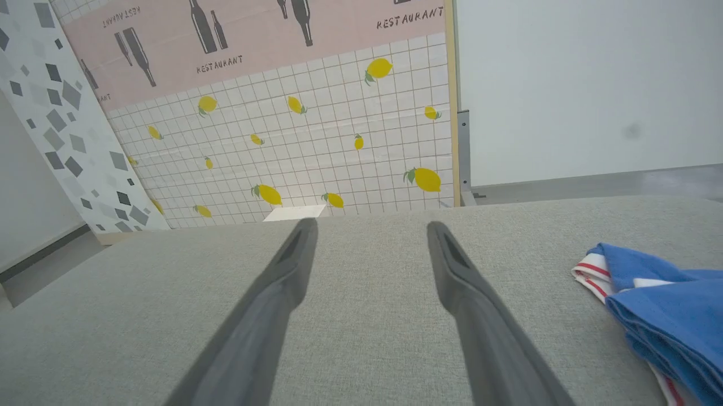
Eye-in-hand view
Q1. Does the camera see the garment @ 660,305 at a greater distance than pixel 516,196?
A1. Nope

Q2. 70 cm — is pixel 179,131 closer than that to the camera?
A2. Nope

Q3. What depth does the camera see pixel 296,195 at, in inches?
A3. The depth is 41.8 in.

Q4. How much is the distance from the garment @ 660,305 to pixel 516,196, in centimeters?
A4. It comes to 98.9 cm.

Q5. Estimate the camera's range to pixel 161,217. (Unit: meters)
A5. Approximately 1.273 m.

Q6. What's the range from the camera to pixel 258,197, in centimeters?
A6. It's about 110.3 cm away.

